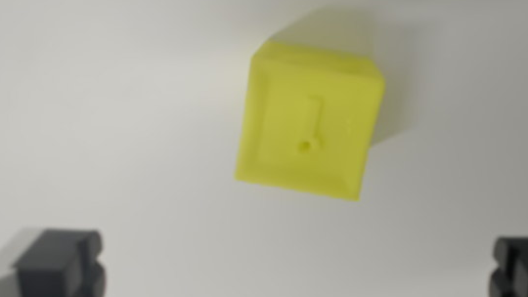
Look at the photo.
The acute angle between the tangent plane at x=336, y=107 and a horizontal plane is 3 degrees.
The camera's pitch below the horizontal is 70 degrees.
